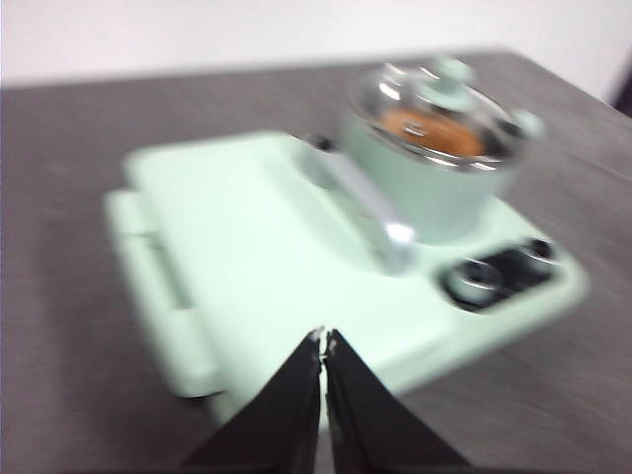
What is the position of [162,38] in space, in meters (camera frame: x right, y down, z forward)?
(-0.229, -0.284, 0.641)

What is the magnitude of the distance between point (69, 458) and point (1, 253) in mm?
200

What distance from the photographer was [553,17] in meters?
1.061

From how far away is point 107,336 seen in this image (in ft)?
1.137

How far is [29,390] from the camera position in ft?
1.008

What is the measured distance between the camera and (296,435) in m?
0.080

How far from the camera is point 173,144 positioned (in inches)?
21.32

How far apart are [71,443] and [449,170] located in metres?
0.326

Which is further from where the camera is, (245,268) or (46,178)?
(46,178)

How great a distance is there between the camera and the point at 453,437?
337 mm

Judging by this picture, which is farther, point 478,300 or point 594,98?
point 594,98

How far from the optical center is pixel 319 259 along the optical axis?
0.320 m

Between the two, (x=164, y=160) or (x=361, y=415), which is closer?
(x=361, y=415)

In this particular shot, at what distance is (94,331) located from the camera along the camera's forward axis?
34.7 cm

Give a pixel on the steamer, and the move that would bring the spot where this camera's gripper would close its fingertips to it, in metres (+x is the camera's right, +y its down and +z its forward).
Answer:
[434,193], offset (0.090, -0.066, 0.245)

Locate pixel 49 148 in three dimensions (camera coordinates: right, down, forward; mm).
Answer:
(-302, -98, 497)

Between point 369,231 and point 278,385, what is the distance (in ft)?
0.782

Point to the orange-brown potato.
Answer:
(430, 133)

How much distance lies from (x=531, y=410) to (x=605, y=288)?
0.207 metres
